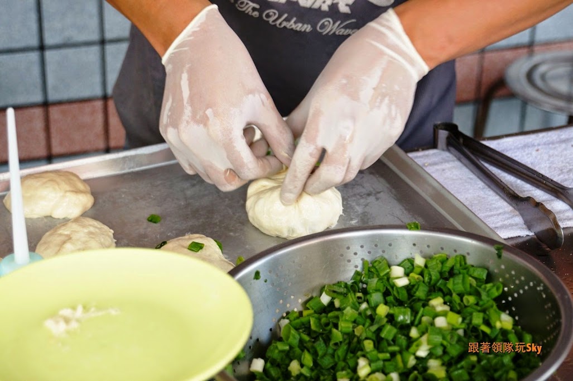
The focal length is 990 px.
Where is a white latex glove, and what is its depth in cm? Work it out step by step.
Position in the image: (355, 107)
Edges: (289, 204), (403, 28)
Apparent size = √((403 − 289)² + (204 − 28)²) = 210 px
True size ≈ 17.6 cm
Depth = focal length × true size / apparent size = 990 × 17.6 / 210 = 83.0 cm
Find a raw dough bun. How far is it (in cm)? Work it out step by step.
Position in the image: (291, 214)
Edges: (246, 204), (339, 215)
Apparent size = √((339 − 246)² + (215 − 204)²) = 94 px
True size ≈ 8.4 cm
Depth = focal length × true size / apparent size = 990 × 8.4 / 94 = 88.5 cm
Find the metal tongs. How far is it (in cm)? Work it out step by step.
Position in the image: (515, 168)
Edges: (436, 124), (562, 229)
Apparent size = √((562 − 436)² + (229 − 124)²) = 164 px
True size ≈ 15.2 cm
Depth = focal length × true size / apparent size = 990 × 15.2 / 164 = 91.8 cm
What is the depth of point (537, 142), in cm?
101.8
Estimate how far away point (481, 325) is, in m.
0.738
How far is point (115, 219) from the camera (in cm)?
91.1
